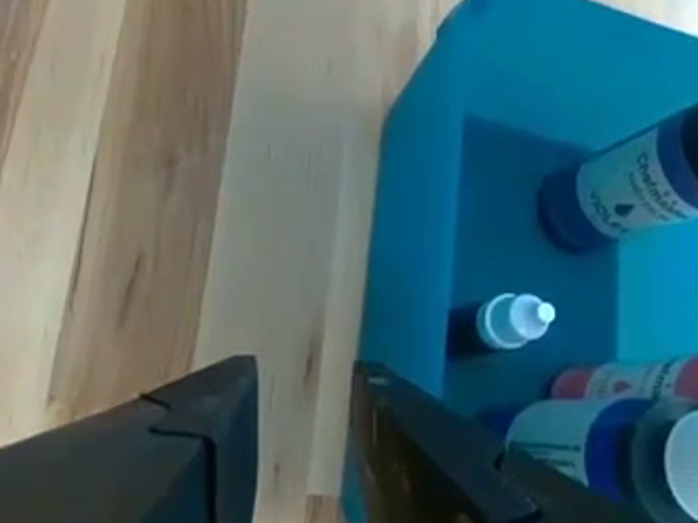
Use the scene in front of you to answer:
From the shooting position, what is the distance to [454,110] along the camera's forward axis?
210mm

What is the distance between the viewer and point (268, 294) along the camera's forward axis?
0.234m

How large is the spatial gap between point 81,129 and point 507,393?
7.04 inches

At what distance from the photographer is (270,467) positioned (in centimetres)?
22.1

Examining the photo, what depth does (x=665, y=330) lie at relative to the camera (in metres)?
0.293

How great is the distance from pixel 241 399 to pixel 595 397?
18.4cm

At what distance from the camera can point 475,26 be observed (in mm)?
237

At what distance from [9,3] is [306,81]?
0.356 feet

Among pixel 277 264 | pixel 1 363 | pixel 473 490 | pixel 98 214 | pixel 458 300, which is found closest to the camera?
pixel 473 490

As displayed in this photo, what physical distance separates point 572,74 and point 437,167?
3.45 inches

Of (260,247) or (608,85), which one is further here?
(608,85)

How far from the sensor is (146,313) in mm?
216

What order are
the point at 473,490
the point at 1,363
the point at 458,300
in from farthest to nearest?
the point at 458,300, the point at 1,363, the point at 473,490

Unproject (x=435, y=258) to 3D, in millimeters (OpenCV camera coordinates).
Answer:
(23, -1, 198)

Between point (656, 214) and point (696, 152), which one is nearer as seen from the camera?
point (696, 152)

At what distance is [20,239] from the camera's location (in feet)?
0.673

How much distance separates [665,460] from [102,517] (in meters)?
0.174

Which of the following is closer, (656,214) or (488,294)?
(656,214)

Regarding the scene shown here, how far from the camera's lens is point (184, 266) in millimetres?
224

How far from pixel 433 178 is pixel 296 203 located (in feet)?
0.185

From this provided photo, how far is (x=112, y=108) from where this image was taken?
0.227 meters

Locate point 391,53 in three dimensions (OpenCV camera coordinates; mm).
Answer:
(16, -82, 277)

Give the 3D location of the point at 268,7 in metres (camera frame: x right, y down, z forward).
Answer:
(-0.031, -0.097, 0.260)
